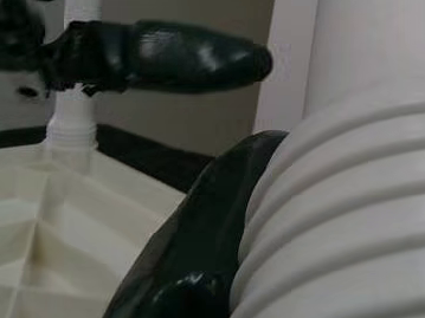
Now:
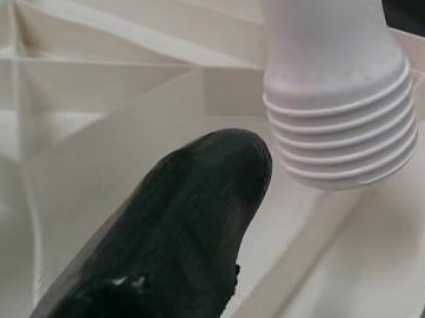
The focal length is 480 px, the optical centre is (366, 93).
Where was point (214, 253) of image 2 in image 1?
on the gripper
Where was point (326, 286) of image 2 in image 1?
out of view
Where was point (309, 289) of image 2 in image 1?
out of view
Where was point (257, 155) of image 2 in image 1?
on the gripper
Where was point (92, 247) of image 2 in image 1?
on the gripper
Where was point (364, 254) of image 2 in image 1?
out of view
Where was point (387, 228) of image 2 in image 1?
out of view
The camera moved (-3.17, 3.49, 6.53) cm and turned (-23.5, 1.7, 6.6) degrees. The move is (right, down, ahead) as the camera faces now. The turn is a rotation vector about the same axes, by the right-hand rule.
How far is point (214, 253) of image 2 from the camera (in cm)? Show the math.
In image 1: it moves with the camera, so can't triangulate
Depth ≈ 7.1 cm
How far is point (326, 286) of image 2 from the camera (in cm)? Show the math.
In image 1: out of view, so can't triangulate
Depth ≈ 17.0 cm
